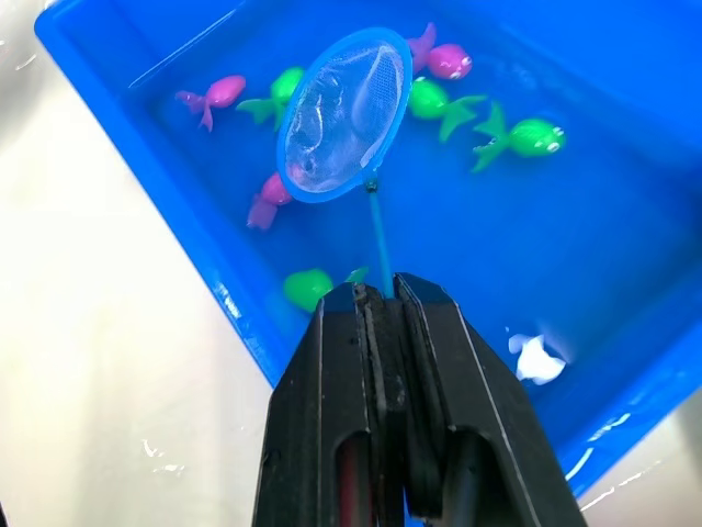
The z-distance from the camera to pixel (x=522, y=360) is 16.8 centimeters.
Pixel (x=407, y=511) and pixel (x=258, y=192) are 18.7 centimeters apart.
The estimated distance from pixel (x=348, y=166) to pixel (x=592, y=428) is 12.9 centimeters.
Pixel (x=258, y=192) sits 22.5 centimeters from the camera.
With pixel (x=407, y=511) set to zero depth, pixel (x=592, y=428) sits at 4.2 centimeters.
